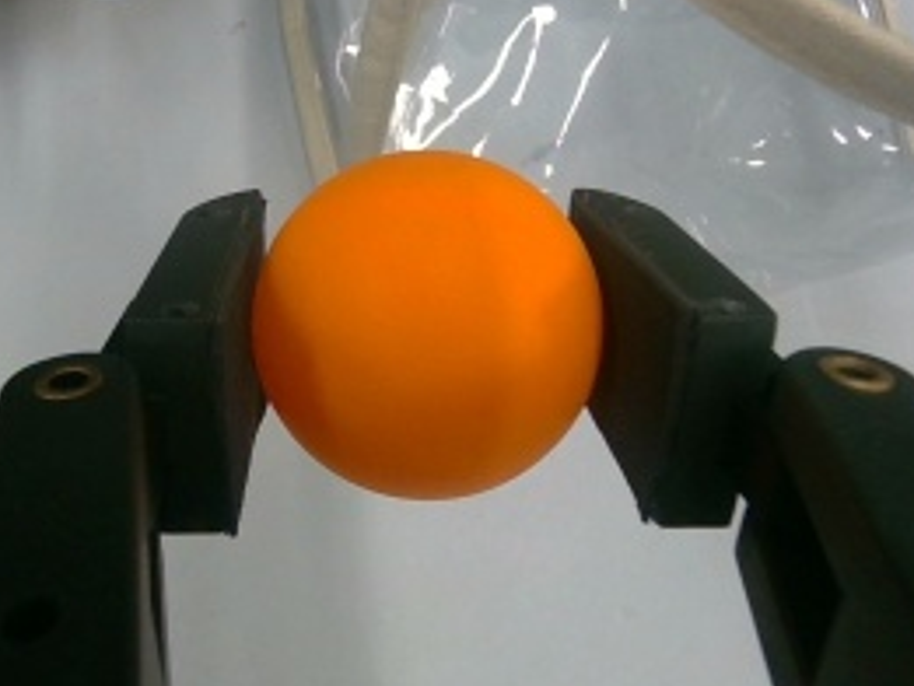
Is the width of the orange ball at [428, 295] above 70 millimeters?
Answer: no
